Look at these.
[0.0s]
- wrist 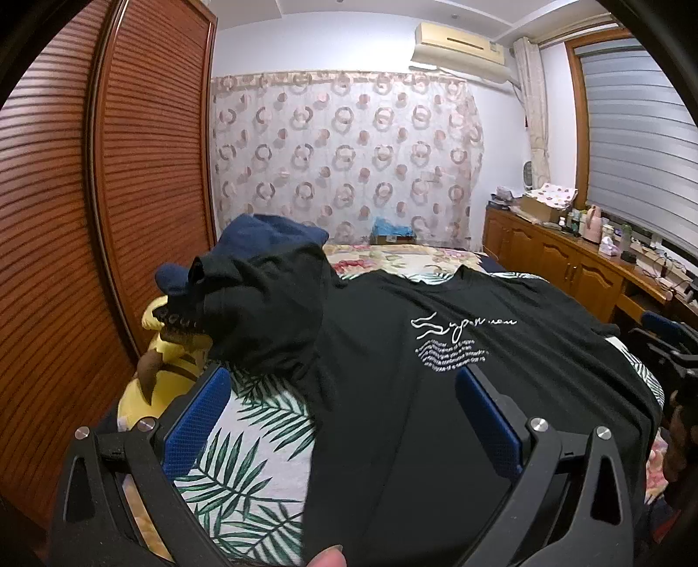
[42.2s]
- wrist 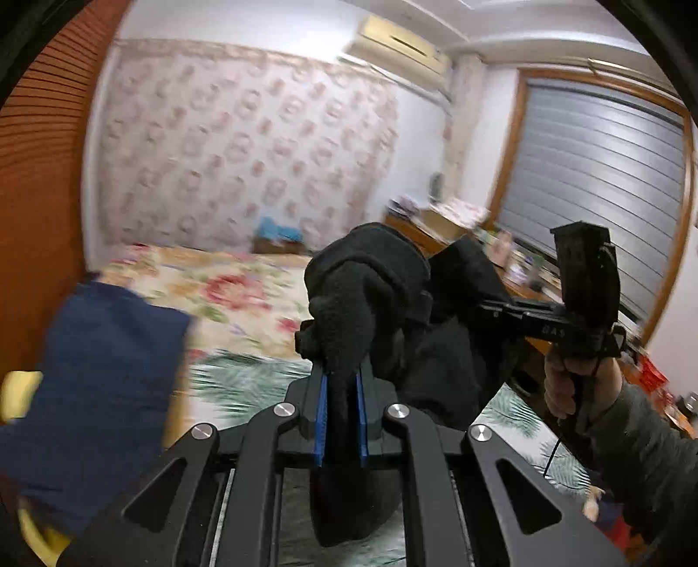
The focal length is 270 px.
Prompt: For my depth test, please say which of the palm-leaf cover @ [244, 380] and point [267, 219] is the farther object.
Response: I think point [267, 219].

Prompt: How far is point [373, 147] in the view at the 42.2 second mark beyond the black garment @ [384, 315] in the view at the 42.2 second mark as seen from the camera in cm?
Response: 167.2 cm behind.

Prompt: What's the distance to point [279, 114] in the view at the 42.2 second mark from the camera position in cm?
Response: I'd estimate 146.8 cm.

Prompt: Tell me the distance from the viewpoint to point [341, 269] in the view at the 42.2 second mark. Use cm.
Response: Approximately 12.4 cm.

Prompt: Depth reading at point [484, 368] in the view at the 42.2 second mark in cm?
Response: Maybe 19.8 cm.

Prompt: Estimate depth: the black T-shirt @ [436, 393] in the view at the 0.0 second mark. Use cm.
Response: Maybe 24.8 cm.

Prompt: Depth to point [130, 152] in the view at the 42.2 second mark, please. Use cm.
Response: Depth: 116.4 cm.

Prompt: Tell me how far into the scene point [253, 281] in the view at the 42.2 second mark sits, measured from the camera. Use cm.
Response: The depth is 107.4 cm.

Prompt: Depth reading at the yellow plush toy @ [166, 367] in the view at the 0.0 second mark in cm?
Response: About 36.4 cm.

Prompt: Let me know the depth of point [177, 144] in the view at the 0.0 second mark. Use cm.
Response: Depth: 80.2 cm.

